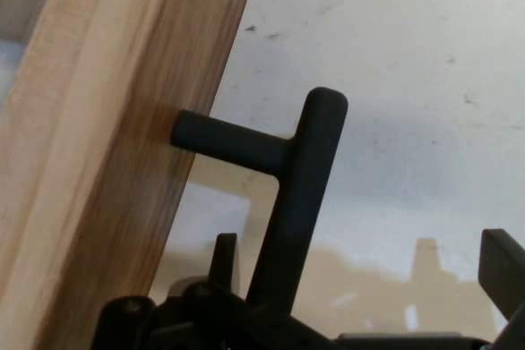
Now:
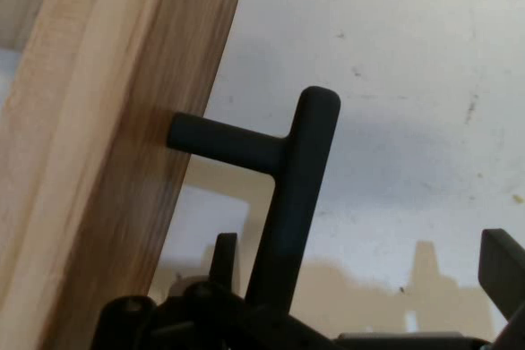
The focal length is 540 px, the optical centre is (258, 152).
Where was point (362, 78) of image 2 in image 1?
[473, 101]
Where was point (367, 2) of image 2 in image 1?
[478, 22]
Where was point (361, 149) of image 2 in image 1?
[473, 176]
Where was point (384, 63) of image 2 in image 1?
[496, 86]
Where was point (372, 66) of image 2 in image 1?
[483, 89]
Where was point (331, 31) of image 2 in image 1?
[439, 52]
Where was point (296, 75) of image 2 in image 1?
[403, 97]
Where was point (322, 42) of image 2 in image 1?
[431, 63]
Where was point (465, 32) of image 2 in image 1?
out of view
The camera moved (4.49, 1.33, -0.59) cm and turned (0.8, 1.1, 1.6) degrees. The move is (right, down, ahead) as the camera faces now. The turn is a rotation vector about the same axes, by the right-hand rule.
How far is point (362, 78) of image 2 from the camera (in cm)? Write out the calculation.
Match in image 1: (473, 101)
Lens distortion: small
With the camera's turn undone = (473, 101) rotated by (-0.8, -1.1, -1.6) degrees = (459, 103)
Disparity in x = 459 - 362 = 97 px
Pixels from centre = 459 - 258 = 201 px
Depth = (focal length × move right - pixels from centre × move ahead) / disparity = (540 × 4.49 - 201 × (-0.59)) / 97 = (2424.6 - (-118.59)) / 97 = 2543.19 / 97 = 26.2 cm
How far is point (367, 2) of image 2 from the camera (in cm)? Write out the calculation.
Match in image 1: (478, 22)
Lens distortion: small
With the camera's turn undone = (478, 22) rotated by (-0.8, -1.1, -1.6) degrees = (462, 25)
Disparity in x = 462 - 367 = 95 px
Pixels from centre = 462 - 258 = 204 px
Depth = (focal length × move right - pixels from centre × move ahead) / disparity = (540 × 4.49 - 204 × (-0.59)) / 95 = (2424.6 - (-120.36)) / 95 = 2544.96 / 95 = 26.8 cm
